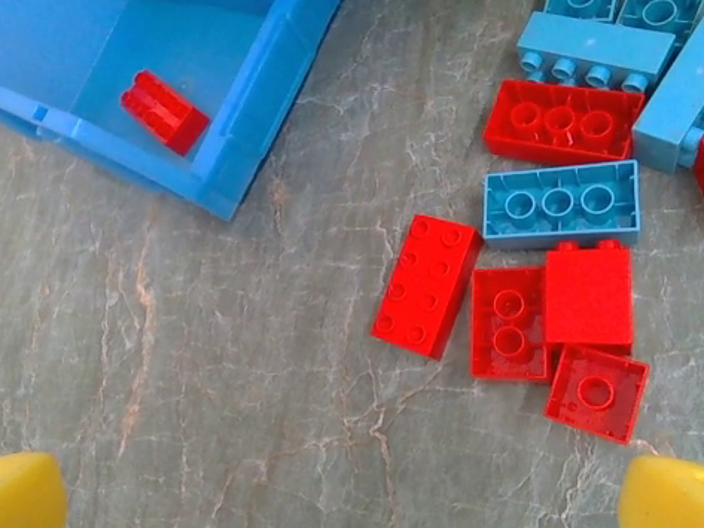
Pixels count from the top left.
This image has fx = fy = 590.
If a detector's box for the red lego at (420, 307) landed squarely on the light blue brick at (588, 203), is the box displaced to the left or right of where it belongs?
right

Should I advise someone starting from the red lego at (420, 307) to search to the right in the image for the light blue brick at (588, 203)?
yes

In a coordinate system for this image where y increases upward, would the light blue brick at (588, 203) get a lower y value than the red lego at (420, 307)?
no

